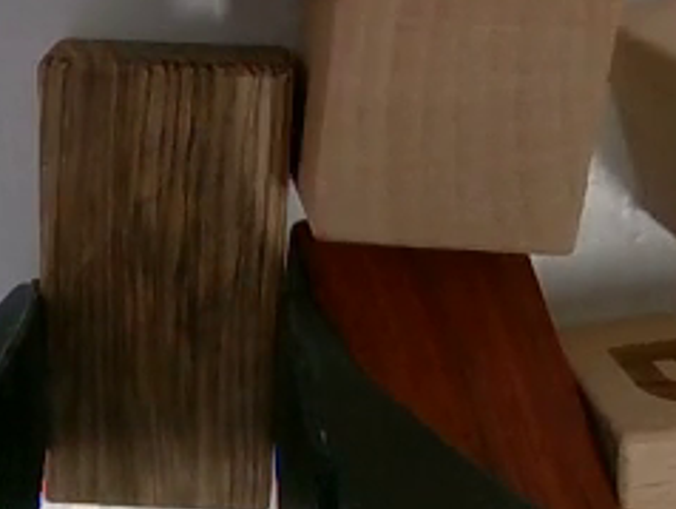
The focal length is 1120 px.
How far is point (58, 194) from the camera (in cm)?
13.2
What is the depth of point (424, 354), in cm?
13.9
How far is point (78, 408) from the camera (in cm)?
13.9
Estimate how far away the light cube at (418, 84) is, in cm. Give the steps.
True size ≈ 3.1 cm
Opposite edges: (307, 79), (605, 94)
Apparent size = √((605 − 307)² + (94 − 79)²) = 298 px
Distance = focal length × true size / apparent size = 1120 × 3.1 / 298 = 11.7 cm
